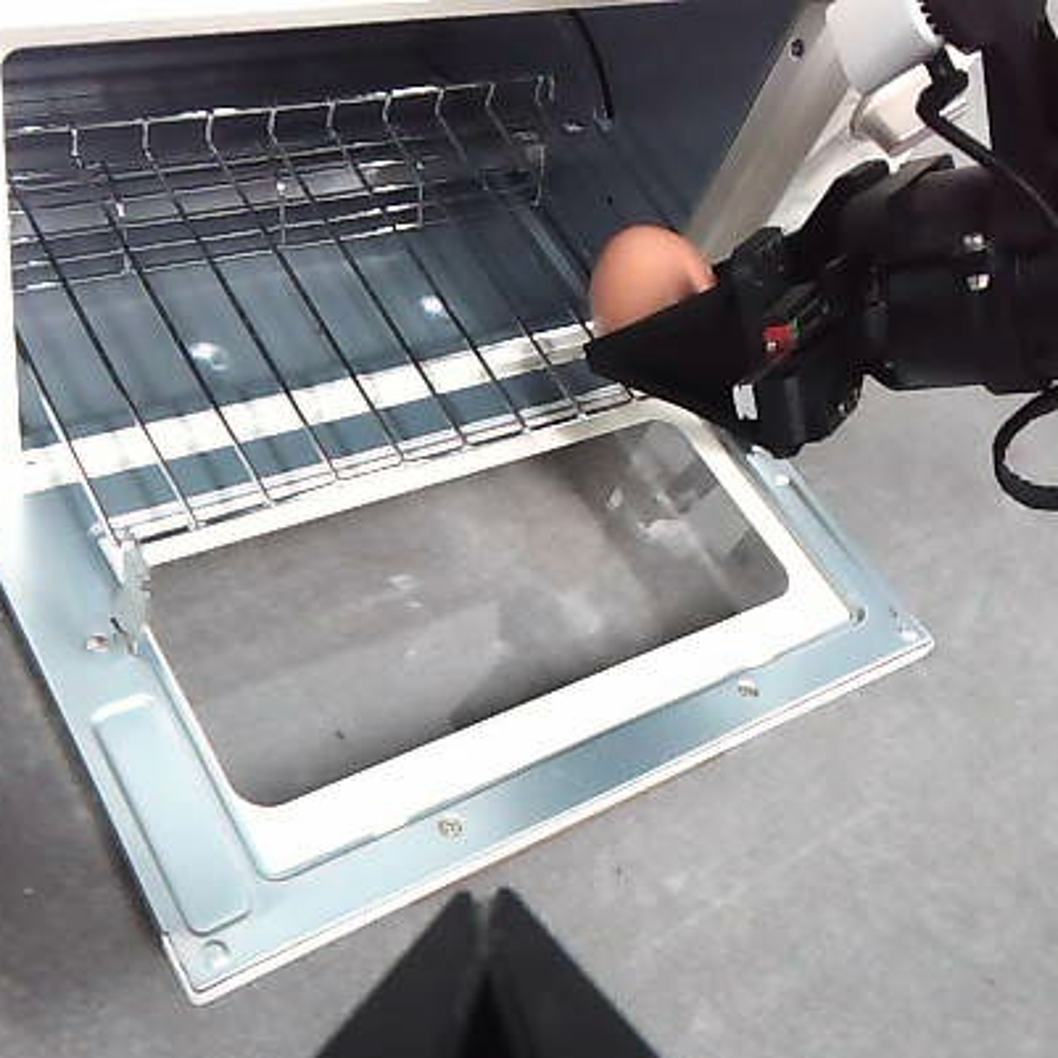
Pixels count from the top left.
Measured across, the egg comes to 4.1 cm.
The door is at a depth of 37.0 cm.
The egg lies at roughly 42.2 cm from the camera.
